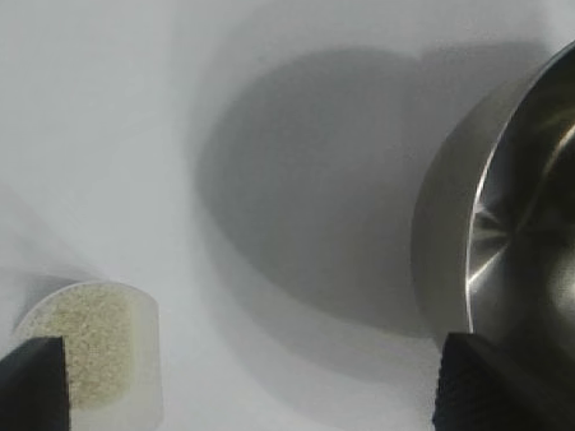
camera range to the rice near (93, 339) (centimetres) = 34
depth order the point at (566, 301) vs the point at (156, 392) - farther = point at (566, 301)
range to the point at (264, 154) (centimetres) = 38
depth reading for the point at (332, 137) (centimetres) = 40
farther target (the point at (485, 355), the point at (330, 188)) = point at (330, 188)
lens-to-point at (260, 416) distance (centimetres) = 37
